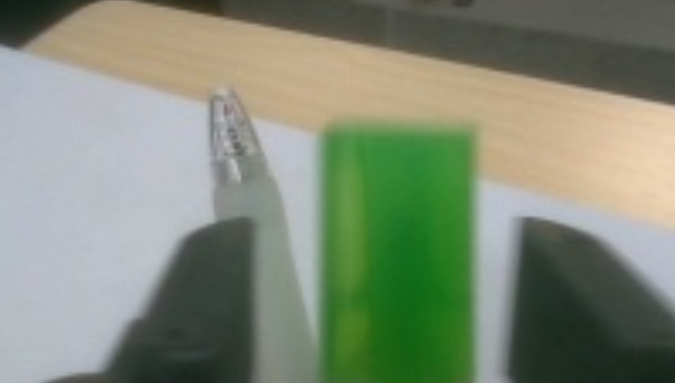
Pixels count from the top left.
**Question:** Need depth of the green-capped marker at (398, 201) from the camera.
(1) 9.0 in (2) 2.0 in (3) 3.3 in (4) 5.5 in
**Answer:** 3

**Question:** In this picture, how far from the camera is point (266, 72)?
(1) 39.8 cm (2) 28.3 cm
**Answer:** 1

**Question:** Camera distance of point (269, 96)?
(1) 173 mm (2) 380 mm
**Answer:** 2

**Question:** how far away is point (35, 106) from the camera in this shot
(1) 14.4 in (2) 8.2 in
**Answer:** 1

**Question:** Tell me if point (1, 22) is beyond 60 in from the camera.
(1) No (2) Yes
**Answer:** 1

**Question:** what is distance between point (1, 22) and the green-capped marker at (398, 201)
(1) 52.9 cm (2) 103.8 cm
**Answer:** 2

